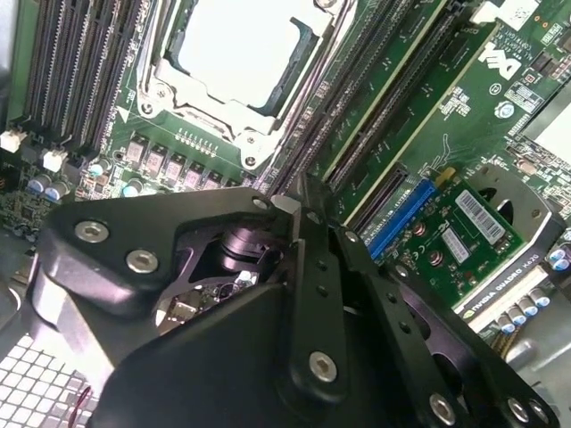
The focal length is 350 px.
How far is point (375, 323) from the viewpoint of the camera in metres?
0.088

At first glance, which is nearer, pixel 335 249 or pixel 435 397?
pixel 435 397

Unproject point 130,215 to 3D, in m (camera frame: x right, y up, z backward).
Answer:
(-0.037, -0.001, -0.084)

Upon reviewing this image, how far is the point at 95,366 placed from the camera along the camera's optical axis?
0.065 metres

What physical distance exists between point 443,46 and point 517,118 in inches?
2.09

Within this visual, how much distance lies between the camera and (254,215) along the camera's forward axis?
0.112 m

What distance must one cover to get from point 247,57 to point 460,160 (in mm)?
116

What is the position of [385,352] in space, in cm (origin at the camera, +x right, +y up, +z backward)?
(2.3, -3.2, -7.9)

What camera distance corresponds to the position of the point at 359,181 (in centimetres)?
17.5

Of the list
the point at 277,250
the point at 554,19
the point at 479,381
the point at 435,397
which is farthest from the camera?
the point at 554,19

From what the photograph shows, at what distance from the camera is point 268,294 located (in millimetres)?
86

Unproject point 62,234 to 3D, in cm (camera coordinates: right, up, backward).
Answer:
(-4.4, -0.5, -6.9)

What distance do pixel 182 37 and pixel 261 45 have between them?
0.112ft

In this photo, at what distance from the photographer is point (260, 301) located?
0.272ft

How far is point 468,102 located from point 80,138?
0.191m

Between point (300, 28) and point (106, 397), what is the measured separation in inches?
5.66

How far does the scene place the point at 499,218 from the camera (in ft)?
0.435

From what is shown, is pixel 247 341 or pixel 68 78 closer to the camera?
pixel 247 341

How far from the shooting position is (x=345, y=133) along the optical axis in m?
0.169

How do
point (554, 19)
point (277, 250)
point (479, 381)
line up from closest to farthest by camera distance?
point (479, 381) → point (277, 250) → point (554, 19)

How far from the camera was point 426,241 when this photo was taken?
16.6 cm

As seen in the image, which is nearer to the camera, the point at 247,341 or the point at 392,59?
the point at 247,341
